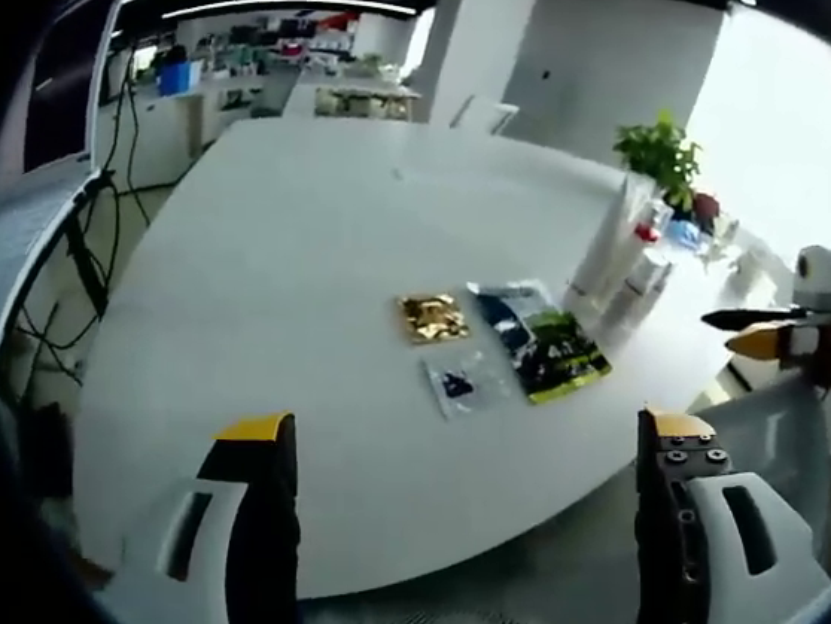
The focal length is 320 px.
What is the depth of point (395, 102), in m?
3.14
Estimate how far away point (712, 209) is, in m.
1.13
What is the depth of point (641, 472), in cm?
7.4
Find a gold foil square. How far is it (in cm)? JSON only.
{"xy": [434, 317], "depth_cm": 31.5}
